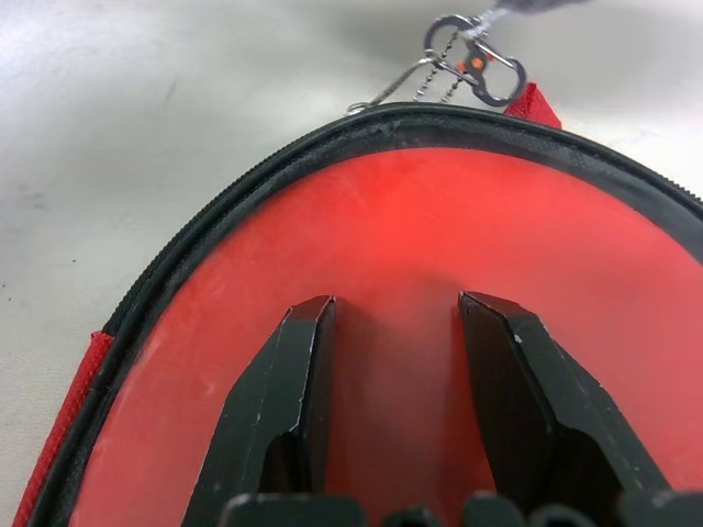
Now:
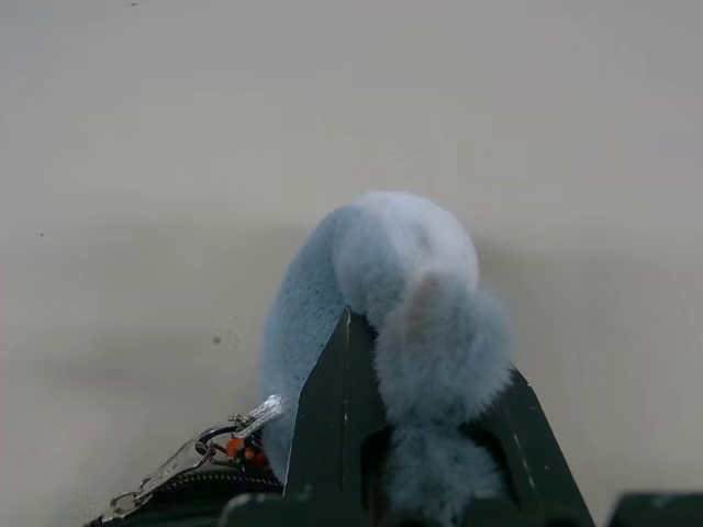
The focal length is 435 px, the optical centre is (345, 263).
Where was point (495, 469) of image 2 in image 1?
on the gripper
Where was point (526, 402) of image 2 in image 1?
on the gripper
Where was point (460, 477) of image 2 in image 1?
on the gripper
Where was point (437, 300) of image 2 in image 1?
out of view
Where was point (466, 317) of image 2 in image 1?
out of view
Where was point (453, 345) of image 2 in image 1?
out of view
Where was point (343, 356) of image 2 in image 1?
on the gripper
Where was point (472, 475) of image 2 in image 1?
on the gripper
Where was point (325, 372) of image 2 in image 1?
on the gripper
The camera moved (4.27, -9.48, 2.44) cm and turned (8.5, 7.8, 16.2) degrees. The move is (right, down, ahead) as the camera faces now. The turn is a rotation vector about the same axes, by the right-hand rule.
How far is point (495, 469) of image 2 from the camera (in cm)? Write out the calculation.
In image 1: it moves with the camera, so can't triangulate
Depth by eye ≈ 5.8 cm
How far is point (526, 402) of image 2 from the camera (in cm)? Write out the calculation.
In image 1: it moves with the camera, so can't triangulate
Depth by eye ≈ 6.3 cm
